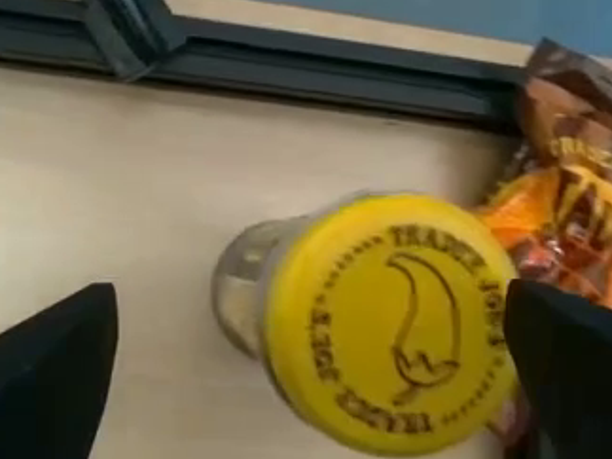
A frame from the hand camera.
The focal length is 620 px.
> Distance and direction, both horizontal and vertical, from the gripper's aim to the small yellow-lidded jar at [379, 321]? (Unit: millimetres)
Right 14 millimeters / down 3 millimeters.
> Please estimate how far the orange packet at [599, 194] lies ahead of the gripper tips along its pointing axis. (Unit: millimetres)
90 millimeters.
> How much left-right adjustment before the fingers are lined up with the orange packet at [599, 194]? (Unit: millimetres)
Right 104 millimeters.
